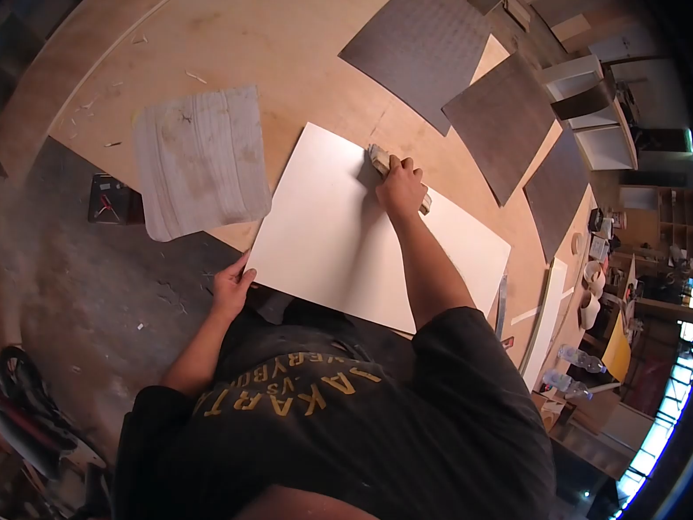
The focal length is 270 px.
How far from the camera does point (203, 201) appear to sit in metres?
0.23

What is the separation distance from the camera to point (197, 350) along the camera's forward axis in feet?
1.33

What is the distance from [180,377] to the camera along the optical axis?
353 millimetres

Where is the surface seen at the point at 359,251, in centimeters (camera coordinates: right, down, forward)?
(3.0, -1.9, 61.7)

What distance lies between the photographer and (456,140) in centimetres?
69.0

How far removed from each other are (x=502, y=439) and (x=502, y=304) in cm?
79.2

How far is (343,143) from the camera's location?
568 millimetres

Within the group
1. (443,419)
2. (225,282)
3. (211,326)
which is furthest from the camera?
(225,282)

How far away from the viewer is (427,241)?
0.45 meters

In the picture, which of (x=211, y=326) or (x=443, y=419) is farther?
(x=211, y=326)

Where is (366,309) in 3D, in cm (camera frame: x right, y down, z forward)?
(4.9, 11.6, 63.5)

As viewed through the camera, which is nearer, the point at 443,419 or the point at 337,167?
the point at 443,419

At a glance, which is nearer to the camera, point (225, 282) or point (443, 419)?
point (443, 419)

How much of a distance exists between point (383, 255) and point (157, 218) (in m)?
0.50

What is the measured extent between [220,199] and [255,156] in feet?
0.18

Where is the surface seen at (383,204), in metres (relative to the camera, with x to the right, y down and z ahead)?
(0.076, -0.113, 0.541)

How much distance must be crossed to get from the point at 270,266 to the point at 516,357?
1040mm

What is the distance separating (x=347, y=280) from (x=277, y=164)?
298 millimetres

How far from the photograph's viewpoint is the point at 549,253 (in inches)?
36.79

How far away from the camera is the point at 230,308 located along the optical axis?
49.1cm

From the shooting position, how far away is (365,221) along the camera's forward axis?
0.61 metres

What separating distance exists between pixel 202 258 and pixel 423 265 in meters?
1.17

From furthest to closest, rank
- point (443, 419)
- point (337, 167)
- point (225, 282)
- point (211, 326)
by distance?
point (337, 167), point (225, 282), point (211, 326), point (443, 419)
